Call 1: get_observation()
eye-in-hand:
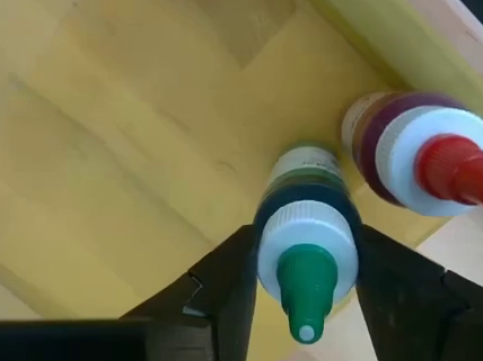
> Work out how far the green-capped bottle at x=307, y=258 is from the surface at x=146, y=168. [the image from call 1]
A string stretched from the green-capped bottle at x=307, y=258 to the surface at x=146, y=168 would measure 5.3 inches.
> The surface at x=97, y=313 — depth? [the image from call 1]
The surface at x=97, y=313 is at a depth of 9.0 inches.
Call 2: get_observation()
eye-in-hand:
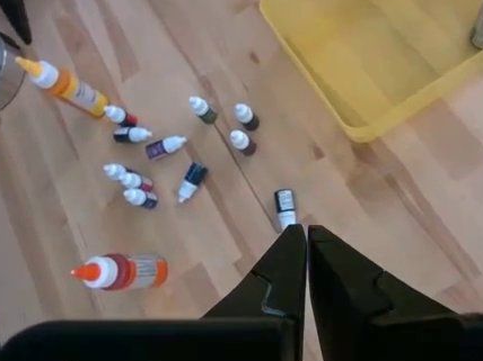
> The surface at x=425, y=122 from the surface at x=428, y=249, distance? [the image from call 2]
Measured point to point, the surface at x=425, y=122 and the surface at x=428, y=249 are 5.1 inches apart.
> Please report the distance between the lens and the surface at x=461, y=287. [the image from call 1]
The depth of the surface at x=461, y=287 is 2.6 inches.
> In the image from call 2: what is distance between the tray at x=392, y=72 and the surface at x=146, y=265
Measured point to point, the tray at x=392, y=72 and the surface at x=146, y=265 are 13.0 inches apart.
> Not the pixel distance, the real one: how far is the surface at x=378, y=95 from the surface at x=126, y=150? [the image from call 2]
The Euclidean distance from the surface at x=378, y=95 to the surface at x=126, y=150 measures 12.1 inches.
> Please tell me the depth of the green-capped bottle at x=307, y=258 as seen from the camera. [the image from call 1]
From where the picture was taken, the green-capped bottle at x=307, y=258 is about 3.5 inches away.
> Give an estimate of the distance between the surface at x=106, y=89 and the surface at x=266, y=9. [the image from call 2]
The distance separating the surface at x=106, y=89 and the surface at x=266, y=9 is roughly 9.6 inches.
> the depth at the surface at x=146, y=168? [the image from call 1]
The surface at x=146, y=168 sits 7.9 inches from the camera.
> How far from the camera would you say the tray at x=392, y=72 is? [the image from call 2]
The image puts the tray at x=392, y=72 at a depth of 15.1 inches.
